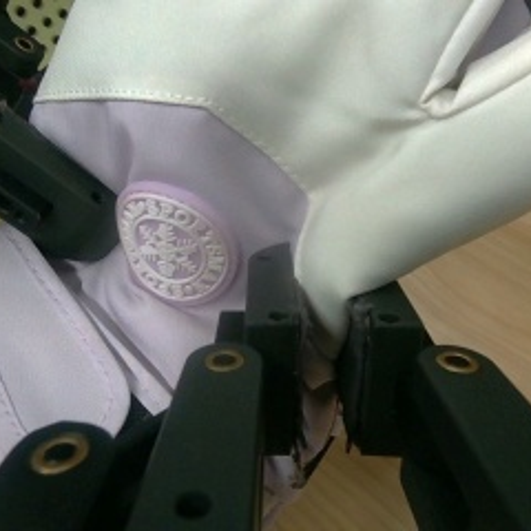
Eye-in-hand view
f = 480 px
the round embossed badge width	3 centimeters
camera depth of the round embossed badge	10 centimeters
